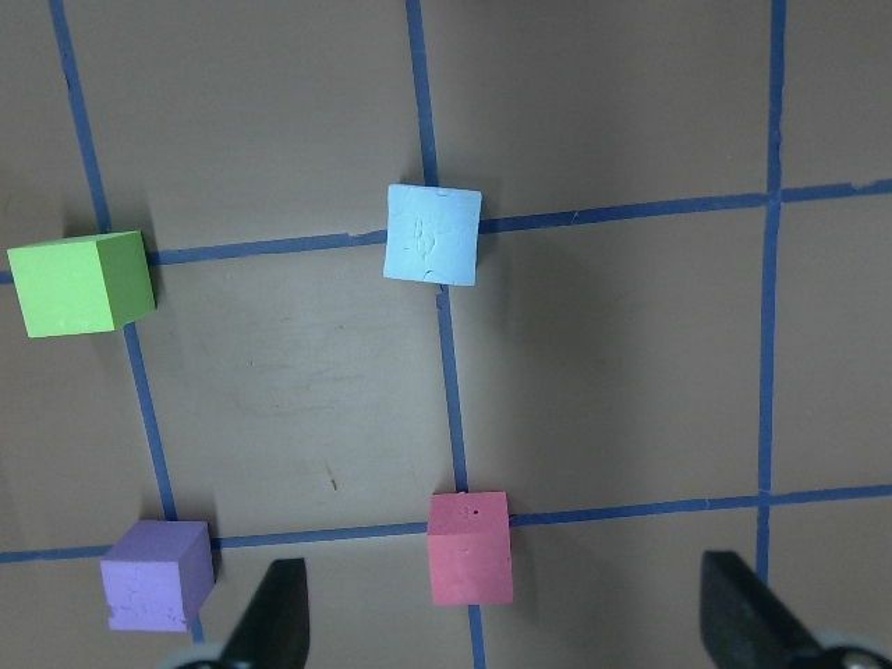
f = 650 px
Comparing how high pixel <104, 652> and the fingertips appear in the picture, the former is lower.
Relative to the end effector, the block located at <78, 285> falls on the left.
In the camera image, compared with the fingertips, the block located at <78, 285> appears higher.
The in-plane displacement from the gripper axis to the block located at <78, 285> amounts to 25.4 cm to the left and 6.2 cm up.
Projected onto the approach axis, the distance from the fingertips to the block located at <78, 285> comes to 26.3 cm.
